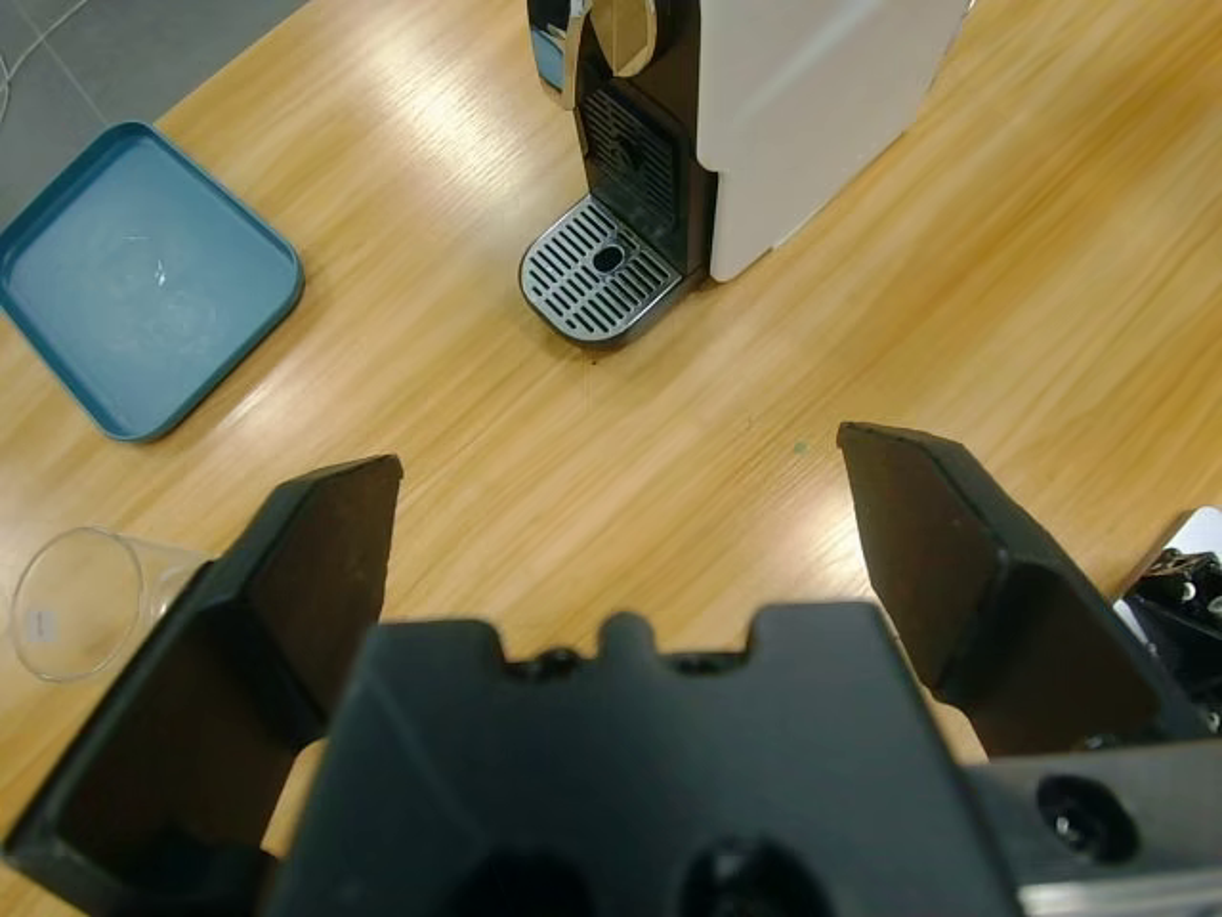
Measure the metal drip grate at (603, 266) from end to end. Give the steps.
True size ≈ 7.4 cm
Edges: (548, 321), (635, 235)
Apparent size = sqrt((635 - 548)^2 + (321 - 235)^2) = 122 px
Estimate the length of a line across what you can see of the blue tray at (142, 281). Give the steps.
True size ≈ 17.1 cm
Edges: (50, 366), (224, 192)
Apparent size = sqrt((224 - 50)^2 + (366 - 192)^2) = 246 px
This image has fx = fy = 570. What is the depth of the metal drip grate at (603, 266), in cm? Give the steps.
Distance = focal length * true size / apparent size = 570 * 7.4 / 122 = 34.6 cm
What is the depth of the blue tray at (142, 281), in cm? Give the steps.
Distance = focal length * true size / apparent size = 570 * 17.1 / 246 = 39.6 cm
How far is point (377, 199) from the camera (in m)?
0.39
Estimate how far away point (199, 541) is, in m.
0.35
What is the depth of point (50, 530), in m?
0.36
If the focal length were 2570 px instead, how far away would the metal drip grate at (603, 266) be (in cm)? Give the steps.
Distance = focal length * true size / apparent size = 2570 * 7.4 / 122 = 155.9 cm
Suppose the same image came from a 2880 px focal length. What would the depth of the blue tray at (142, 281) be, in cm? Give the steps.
Distance = focal length * true size / apparent size = 2880 * 17.1 / 246 = 200.2 cm
